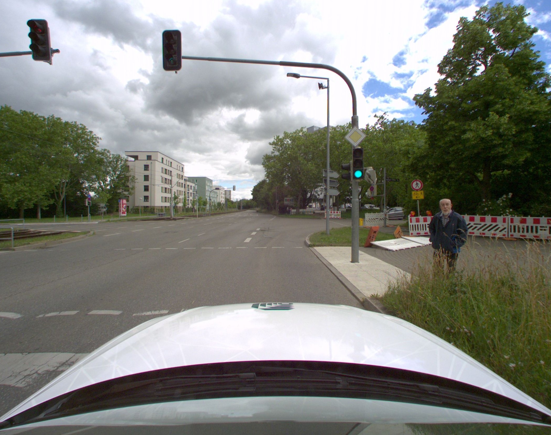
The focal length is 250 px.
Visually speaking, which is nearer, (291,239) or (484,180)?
(291,239)

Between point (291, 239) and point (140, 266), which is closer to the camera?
point (140, 266)

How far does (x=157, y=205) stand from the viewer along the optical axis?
234ft

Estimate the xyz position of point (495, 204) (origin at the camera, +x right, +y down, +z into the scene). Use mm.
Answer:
(11158, -661, 13197)

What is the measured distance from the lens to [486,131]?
434 inches

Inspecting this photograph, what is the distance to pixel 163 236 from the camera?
14.6 m

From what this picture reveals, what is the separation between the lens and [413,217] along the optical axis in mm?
18411

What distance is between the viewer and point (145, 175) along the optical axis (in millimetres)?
69251

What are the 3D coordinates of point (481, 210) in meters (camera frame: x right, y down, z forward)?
(10.98, -0.40, 13.89)

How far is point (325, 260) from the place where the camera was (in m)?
7.23

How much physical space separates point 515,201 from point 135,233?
23193 millimetres

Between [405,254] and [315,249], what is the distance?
9.33 ft

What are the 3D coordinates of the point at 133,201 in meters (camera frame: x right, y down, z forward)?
(-40.33, -4.57, 70.78)

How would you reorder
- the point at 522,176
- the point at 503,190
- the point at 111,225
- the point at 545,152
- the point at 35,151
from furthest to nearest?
the point at 111,225 → the point at 503,190 → the point at 522,176 → the point at 545,152 → the point at 35,151

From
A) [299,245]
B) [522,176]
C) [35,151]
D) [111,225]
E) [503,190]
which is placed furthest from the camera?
[111,225]

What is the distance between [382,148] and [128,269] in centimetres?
3087

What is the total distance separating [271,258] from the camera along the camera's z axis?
7.97 meters

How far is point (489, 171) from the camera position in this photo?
14.4 m

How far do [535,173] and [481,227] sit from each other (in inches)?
215

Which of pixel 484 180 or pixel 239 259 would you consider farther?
pixel 484 180

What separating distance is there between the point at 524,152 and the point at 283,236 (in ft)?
36.8

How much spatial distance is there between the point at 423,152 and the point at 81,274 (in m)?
16.6

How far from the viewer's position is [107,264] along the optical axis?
721cm
